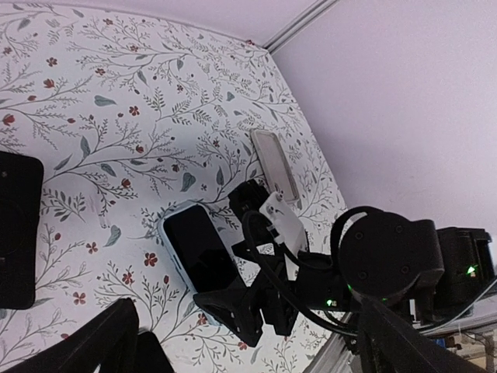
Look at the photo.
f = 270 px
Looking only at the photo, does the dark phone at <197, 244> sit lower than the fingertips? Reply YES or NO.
NO

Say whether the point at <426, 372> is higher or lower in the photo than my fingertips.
lower

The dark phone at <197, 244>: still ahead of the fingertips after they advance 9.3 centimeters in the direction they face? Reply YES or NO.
YES

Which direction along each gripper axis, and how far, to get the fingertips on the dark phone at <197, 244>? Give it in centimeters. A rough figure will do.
left by 6 / down by 11 / forward by 19

